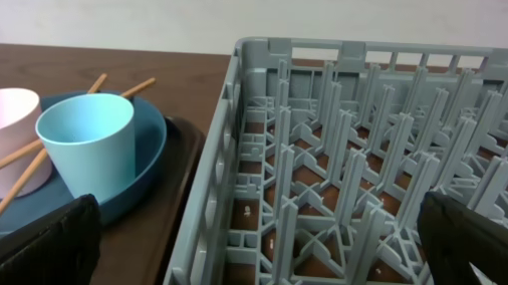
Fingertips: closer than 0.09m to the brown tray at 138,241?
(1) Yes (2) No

(2) No

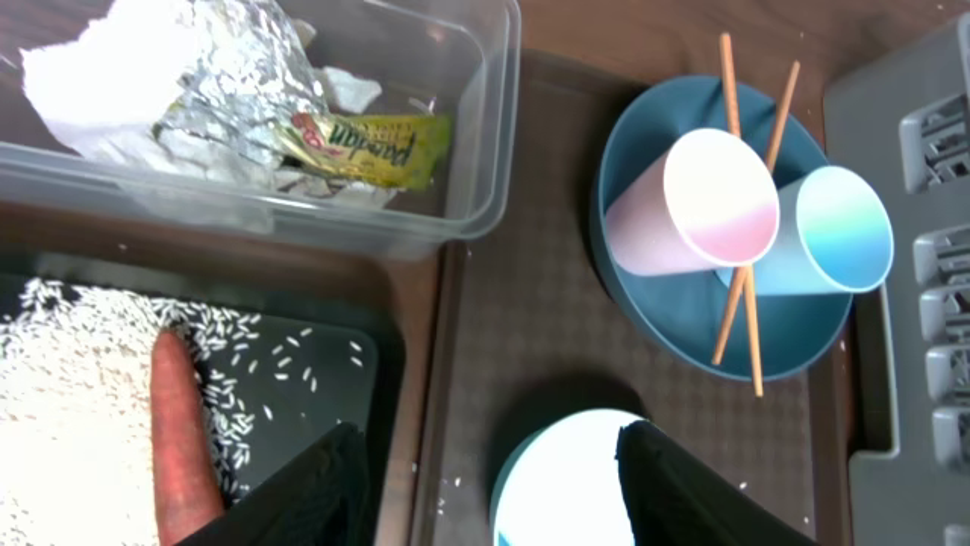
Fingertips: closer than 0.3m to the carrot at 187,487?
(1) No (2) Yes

(2) Yes

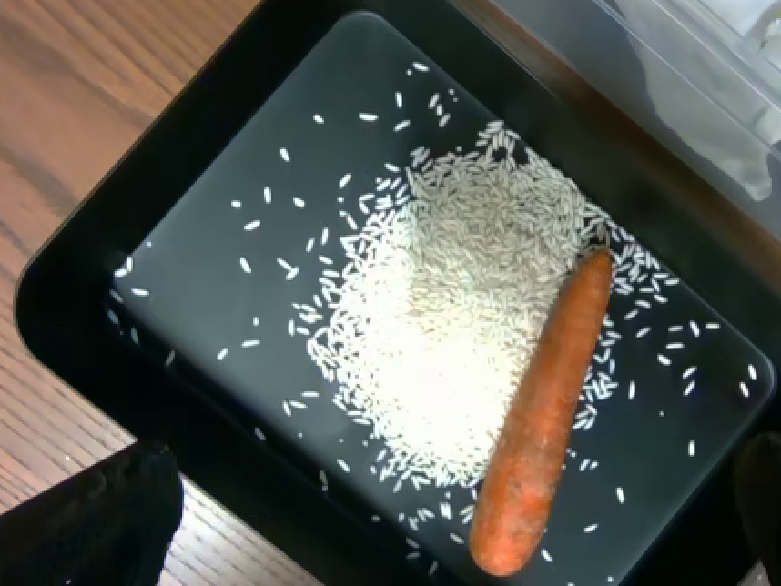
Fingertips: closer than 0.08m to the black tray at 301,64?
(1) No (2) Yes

(1) No

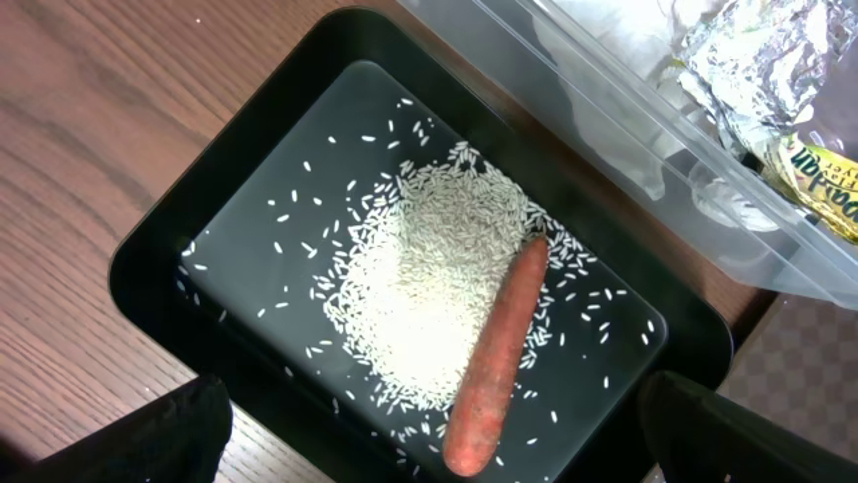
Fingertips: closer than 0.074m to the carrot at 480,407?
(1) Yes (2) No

(2) No

